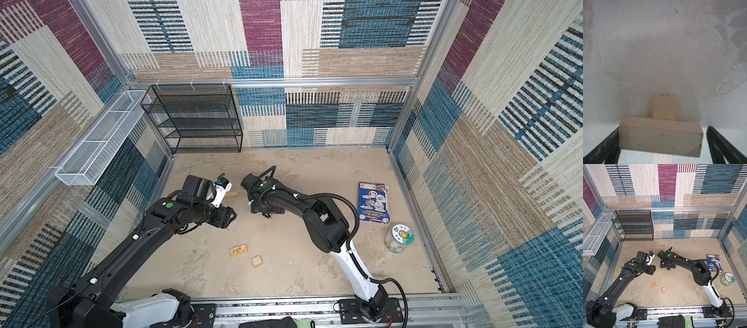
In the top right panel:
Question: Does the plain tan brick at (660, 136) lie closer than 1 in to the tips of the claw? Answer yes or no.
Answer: Yes

